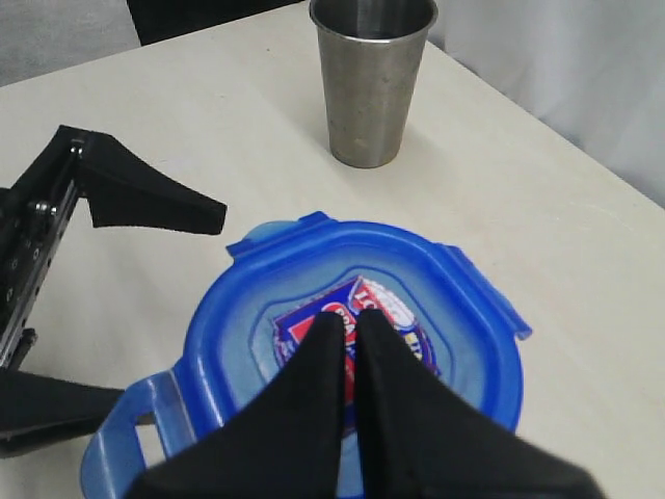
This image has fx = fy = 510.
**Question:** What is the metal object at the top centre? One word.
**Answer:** Cup

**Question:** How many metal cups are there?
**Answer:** Just one

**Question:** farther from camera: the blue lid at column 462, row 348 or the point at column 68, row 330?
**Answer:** Between the blue lid at column 462, row 348 and the point at column 68, row 330, the one lying at greater depth is the point at column 68, row 330.

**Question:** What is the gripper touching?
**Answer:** A black finger at the left appears to be at the loop of the blue plastic object.

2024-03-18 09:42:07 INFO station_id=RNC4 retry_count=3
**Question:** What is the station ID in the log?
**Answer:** RNC4

